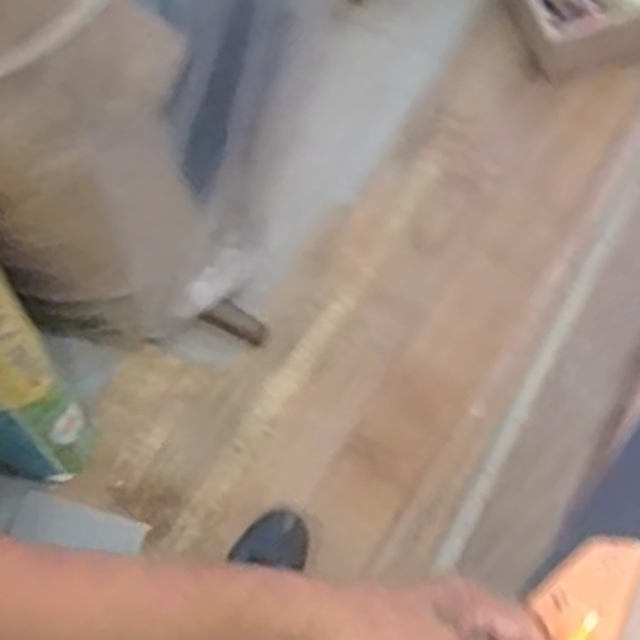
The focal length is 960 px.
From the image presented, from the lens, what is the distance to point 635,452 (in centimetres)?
62.3

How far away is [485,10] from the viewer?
69.06 inches

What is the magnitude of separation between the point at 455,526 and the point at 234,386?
42.7 centimetres

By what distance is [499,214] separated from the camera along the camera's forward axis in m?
1.67

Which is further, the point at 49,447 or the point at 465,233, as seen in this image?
the point at 465,233

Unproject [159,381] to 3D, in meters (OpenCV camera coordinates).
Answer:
(-0.264, 0.101, 1.631)

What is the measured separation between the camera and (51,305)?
1573 mm

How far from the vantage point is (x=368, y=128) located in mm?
1742

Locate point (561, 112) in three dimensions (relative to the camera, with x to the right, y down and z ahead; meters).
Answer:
(0.438, -0.377, 1.699)

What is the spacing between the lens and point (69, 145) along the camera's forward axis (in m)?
1.14

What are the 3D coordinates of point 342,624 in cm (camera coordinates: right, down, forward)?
(1.1, 13.6, 43.4)

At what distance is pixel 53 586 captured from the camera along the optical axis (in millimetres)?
405

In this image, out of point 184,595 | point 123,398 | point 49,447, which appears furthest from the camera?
point 123,398

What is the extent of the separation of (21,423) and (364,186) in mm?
702

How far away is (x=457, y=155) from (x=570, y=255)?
28.7cm

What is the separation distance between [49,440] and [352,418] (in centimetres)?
45.6

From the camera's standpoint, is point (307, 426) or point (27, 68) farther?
point (307, 426)

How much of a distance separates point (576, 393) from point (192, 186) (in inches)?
27.03

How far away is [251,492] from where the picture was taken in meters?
1.52

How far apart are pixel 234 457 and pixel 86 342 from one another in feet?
1.04

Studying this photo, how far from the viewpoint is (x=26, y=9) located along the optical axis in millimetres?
968

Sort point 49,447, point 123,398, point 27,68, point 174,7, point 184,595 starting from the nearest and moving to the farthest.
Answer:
point 184,595, point 27,68, point 174,7, point 49,447, point 123,398

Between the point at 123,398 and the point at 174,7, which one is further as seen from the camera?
the point at 123,398
